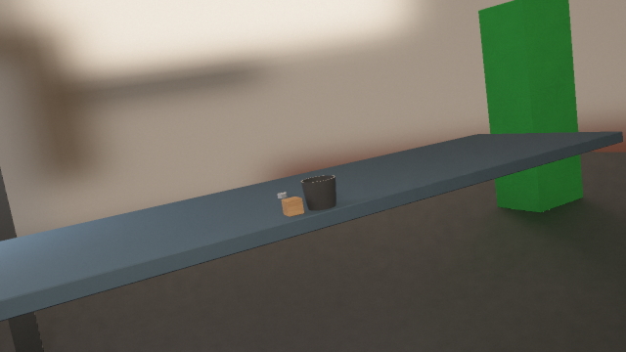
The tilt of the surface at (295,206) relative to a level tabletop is 90°.
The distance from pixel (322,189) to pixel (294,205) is 6.0cm.
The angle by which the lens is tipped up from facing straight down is 82°.
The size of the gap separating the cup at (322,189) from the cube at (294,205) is 1.5cm.
